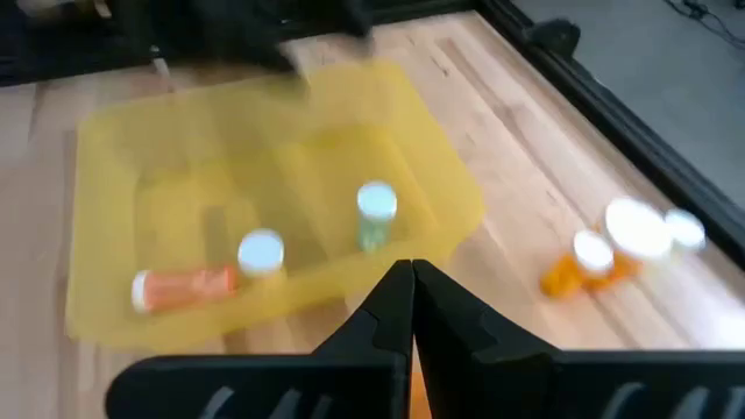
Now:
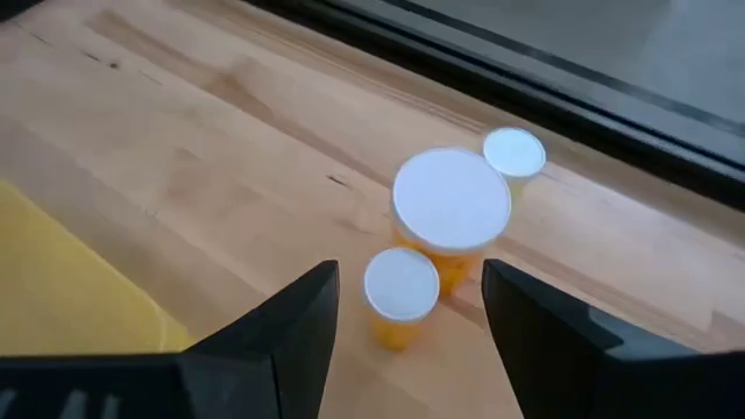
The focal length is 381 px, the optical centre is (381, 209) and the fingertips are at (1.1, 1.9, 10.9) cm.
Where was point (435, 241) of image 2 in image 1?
[621, 242]
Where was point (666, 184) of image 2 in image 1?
out of view
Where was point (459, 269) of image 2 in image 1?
[619, 269]
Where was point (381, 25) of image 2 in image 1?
[609, 110]
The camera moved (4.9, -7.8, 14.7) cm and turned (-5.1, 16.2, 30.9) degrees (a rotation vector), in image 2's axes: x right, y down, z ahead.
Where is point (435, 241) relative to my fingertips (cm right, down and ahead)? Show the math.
In image 1: (621, 242)
Lens distortion: small
With the camera's turn undone = (621, 242) rotated by (5.1, -16.2, -30.9) degrees = (473, 120)
Disparity in y = 120 − 241 = -121 px
Pixels from centre = 120 − 209 = -89 px
Depth = (focal length × move down − pixels from centre × move ahead) / disparity = (381 × (-7.8) − (-89) × 14.7) / (-121) = (-2971.8 − (-1308.3)) / (-121) = -1663.5 / (-121) = 13.7 cm
Right of the camera = (x − centre x) × depth / focal length = (435 − 381) × 13.7 / 381 = 1.9 cm
Down from the camera = (y − centre y) × depth / focal length = (241 − 209) × 13.7 / 381 = 1.2 cm
Offset = (right, down, depth) − fingertips = (1.9, 1.2, 13.7) − (1.1, 1.9, 10.9) = (0.8, -0.7, 2.8) cm
Is that point where the fingertips would close? no
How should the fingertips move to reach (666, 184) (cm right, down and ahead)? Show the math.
In image 1: out of view, so can't triangulate
Estimated depth ≈ 22.5 cm
Right of the camera ≈ 17.0 cm
Down from the camera ≈ -1.5 cm
Offset = (right, down, depth) − fingertips = (17.0, -1.5, 22.5) − (1.1, 1.9, 10.9) = (15.9, -3.4, 11.6) cm
Is that point where the fingertips would close? no
